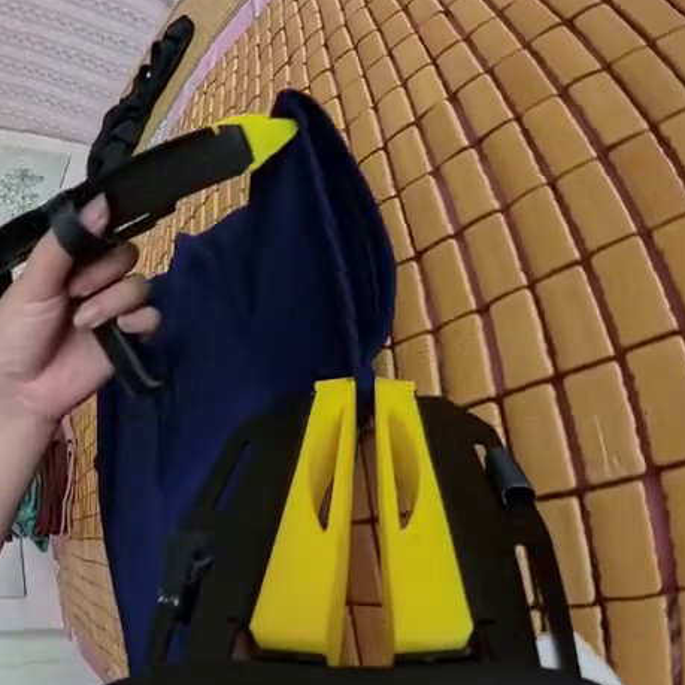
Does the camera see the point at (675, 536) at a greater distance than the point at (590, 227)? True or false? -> false
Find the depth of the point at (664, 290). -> ~125mm
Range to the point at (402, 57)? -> ~252mm
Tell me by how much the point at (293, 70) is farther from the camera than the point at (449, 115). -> ~148mm
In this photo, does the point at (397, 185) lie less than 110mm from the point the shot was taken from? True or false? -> false
